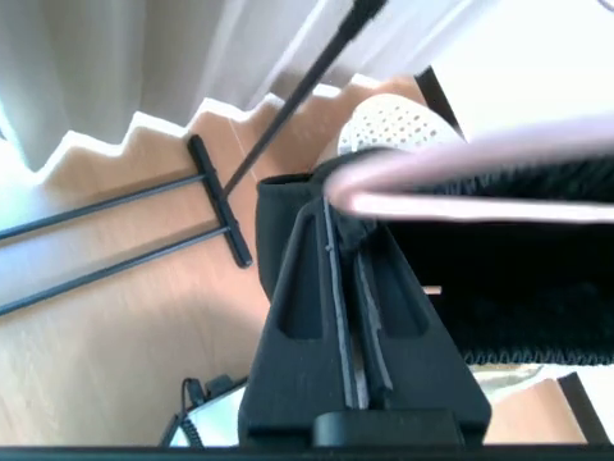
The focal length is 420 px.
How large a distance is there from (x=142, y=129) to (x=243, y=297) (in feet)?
1.764

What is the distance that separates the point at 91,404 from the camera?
0.924 meters

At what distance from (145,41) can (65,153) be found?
15.22 inches

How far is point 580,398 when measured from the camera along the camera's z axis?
1.471 metres

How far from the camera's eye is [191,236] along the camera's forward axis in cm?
111.0

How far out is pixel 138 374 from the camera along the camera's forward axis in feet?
3.207

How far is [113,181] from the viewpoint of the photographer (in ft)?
3.505

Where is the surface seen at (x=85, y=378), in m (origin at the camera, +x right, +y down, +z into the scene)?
(-0.501, 0.334, 0.931)

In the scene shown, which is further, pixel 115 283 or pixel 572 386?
pixel 572 386

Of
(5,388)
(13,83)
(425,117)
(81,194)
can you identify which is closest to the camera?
(13,83)

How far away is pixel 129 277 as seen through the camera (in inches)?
40.44

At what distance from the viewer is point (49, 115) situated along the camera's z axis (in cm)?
86.4

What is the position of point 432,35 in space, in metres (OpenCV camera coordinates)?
(0.417, -0.647, 1.369)

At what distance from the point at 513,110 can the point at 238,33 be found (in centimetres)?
97.1

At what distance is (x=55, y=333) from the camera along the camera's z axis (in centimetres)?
92.9

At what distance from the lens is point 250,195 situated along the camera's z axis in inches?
48.02

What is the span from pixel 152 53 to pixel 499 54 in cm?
112.6

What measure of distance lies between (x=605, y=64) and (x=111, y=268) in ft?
4.699

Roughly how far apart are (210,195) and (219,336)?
38.3 centimetres

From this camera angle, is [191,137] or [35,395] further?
[191,137]

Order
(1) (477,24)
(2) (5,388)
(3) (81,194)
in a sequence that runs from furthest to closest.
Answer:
(1) (477,24), (3) (81,194), (2) (5,388)

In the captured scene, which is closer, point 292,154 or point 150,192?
point 150,192

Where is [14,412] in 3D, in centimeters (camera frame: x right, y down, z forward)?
(-61.3, 38.3, 86.2)
